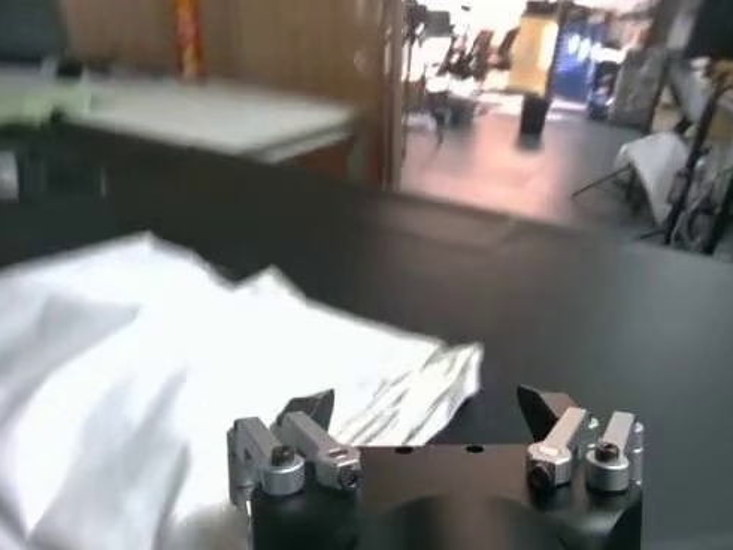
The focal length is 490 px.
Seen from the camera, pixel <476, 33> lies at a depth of 568.8 cm.
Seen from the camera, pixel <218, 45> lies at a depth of 153.8 cm.
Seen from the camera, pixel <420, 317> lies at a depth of 37.3 cm.
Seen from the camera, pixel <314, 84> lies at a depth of 145.8 cm.
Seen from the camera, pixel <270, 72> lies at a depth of 150.3 cm.
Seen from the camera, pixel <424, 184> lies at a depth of 330.9 cm.
